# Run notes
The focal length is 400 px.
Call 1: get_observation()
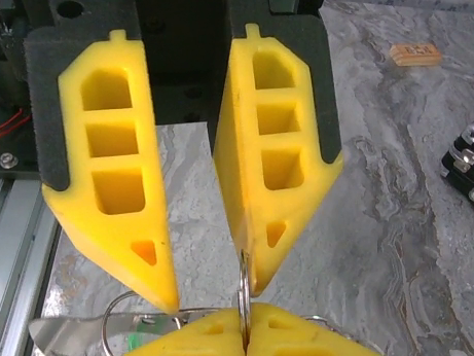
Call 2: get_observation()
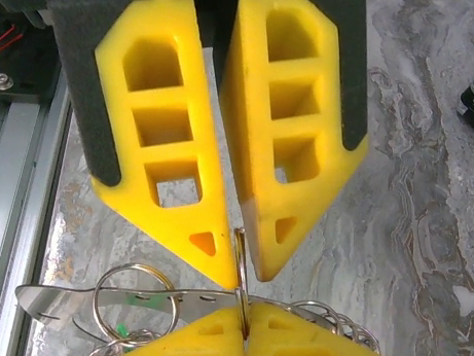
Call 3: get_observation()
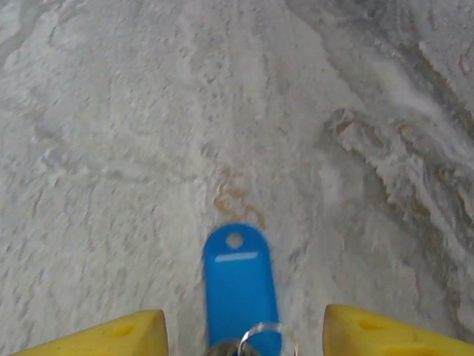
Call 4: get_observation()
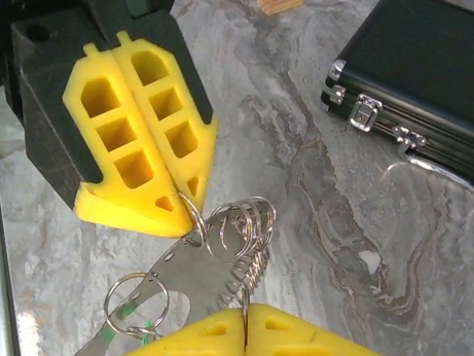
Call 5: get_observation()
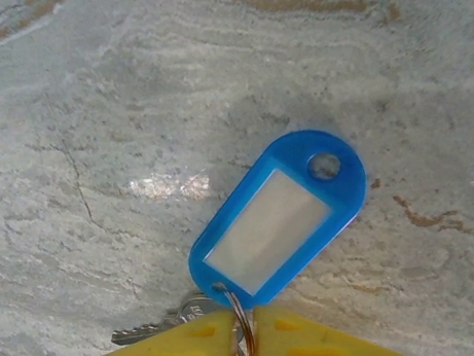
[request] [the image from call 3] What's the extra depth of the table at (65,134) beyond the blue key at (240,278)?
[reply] 2.7 cm
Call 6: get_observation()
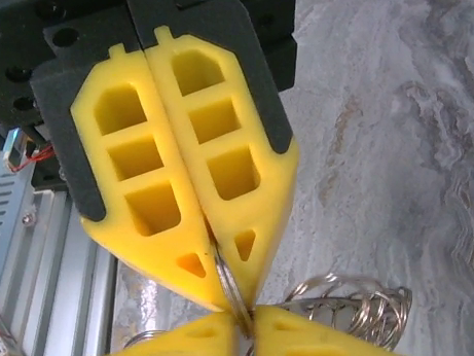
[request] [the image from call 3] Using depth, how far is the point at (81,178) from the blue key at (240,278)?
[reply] 6.9 cm
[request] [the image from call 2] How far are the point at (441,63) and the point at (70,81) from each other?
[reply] 42.9 cm
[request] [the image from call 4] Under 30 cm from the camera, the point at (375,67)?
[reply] Nope
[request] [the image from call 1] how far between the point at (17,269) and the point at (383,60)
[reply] 47.2 cm
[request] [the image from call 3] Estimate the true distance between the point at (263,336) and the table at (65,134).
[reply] 10.4 cm
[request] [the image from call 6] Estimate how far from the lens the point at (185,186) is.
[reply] 8.9 cm
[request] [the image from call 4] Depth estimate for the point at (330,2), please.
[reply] 58.0 cm
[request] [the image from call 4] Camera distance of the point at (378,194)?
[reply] 39.8 cm
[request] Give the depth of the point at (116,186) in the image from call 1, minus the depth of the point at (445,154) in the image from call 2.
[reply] -25.8 cm
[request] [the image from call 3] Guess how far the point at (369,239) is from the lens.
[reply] 14.4 cm
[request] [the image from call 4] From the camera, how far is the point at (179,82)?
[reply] 13.1 cm
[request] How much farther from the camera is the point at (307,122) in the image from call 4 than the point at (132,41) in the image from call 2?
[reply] 37.2 cm
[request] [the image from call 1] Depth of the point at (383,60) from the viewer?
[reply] 51.9 cm
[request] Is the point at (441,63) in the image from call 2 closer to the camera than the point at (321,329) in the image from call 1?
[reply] Nope
